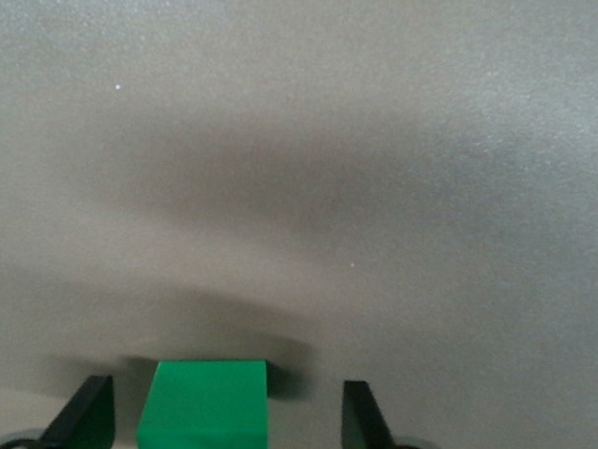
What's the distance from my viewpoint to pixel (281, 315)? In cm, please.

It's 14.9cm away.

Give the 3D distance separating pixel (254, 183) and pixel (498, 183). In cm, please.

My estimate is 6.7cm.

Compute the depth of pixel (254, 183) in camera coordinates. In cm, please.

Estimated at 13.9cm.

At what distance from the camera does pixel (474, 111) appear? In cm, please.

Pixel (474, 111) sits about 14.0cm away.

